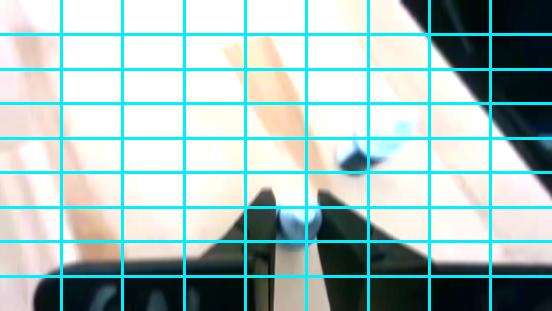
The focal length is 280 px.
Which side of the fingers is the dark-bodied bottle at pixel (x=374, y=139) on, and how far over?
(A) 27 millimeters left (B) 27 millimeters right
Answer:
(B)
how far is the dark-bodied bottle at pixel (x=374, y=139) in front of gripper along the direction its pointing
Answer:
6 millimeters
